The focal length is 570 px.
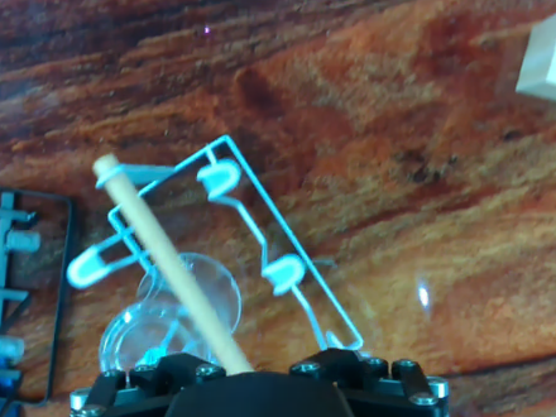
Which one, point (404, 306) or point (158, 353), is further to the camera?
point (404, 306)

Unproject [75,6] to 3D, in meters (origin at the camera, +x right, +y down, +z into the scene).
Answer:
(-0.187, -0.186, 0.524)

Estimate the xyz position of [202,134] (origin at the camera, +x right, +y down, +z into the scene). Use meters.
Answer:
(-0.070, -0.069, 0.533)

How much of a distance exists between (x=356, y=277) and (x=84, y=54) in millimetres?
329

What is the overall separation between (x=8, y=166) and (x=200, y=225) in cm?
19.0

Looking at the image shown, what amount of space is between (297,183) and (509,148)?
19.7 cm

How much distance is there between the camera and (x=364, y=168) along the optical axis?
534 millimetres

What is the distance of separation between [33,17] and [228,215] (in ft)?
0.841

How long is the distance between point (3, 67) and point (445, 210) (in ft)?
1.421

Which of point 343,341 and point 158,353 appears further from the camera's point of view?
point 343,341

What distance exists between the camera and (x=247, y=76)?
0.529 metres

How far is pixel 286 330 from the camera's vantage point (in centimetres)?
54.6

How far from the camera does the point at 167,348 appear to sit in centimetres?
38.5

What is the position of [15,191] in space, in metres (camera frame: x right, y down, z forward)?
(-0.246, -0.016, 0.530)

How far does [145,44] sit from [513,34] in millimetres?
335

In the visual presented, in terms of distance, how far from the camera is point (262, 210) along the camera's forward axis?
53.7 cm

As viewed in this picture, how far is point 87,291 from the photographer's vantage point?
1.784 feet

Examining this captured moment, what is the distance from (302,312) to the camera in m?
0.545

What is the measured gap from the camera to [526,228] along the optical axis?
53.7 centimetres

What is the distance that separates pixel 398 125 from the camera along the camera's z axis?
0.532 meters
